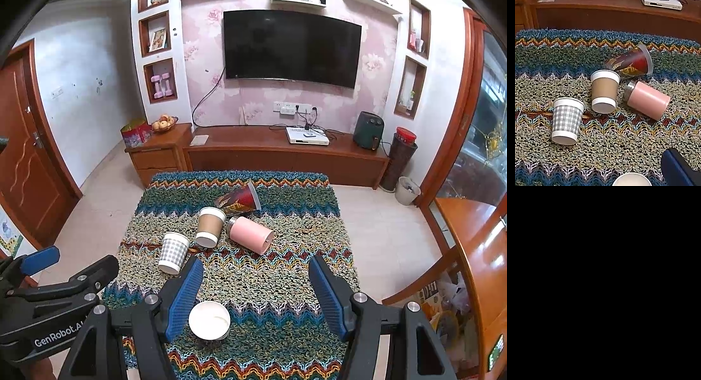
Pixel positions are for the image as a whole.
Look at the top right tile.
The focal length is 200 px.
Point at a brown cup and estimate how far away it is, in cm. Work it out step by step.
Position in the image: (604, 90)
Opposite edges: (605, 69), (605, 114)
Size in pixels = 114 - 69 = 45 px
Actual size ≈ 10.2 cm
Depth = focal length * actual size / size in pixels = 200 * 10.2 / 45 = 45.3 cm
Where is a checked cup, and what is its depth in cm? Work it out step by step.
Position in the image: (565, 120)
Opposite edges: (559, 144), (571, 98)
Size in pixels = sqrt((571 - 559)^2 + (144 - 98)^2) = 48 px
Actual size ≈ 10.1 cm
Depth = focal length * actual size / size in pixels = 200 * 10.1 / 48 = 42.1 cm
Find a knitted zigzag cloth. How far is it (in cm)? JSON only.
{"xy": [608, 156], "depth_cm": 41.3}
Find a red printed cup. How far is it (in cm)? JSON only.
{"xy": [630, 64], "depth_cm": 48.6}
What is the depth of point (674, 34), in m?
1.449
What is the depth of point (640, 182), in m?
0.308
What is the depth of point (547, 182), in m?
0.381
